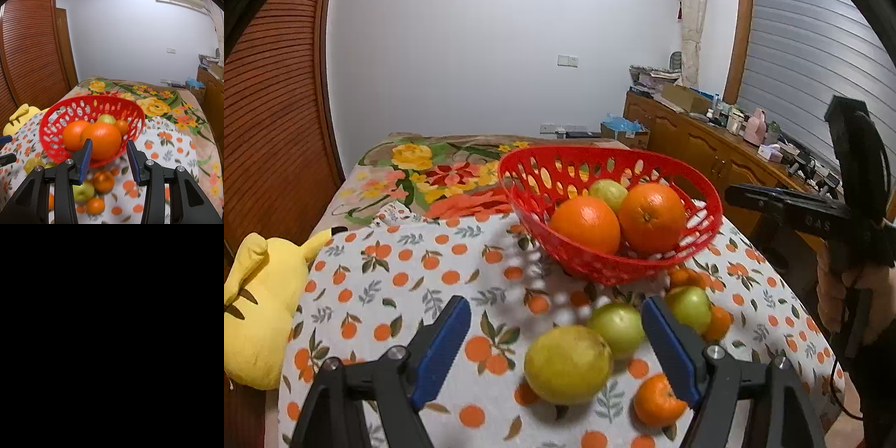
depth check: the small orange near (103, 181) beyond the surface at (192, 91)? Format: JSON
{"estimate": false}
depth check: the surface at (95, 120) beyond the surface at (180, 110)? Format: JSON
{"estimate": false}
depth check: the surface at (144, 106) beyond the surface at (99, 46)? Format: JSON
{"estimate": false}
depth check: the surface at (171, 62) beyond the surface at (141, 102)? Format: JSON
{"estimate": true}
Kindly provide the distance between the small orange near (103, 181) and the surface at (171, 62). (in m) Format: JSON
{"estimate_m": 2.066}
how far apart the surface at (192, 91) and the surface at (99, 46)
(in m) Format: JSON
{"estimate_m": 1.848}
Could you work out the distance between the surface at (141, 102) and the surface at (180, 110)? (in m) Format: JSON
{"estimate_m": 0.364}
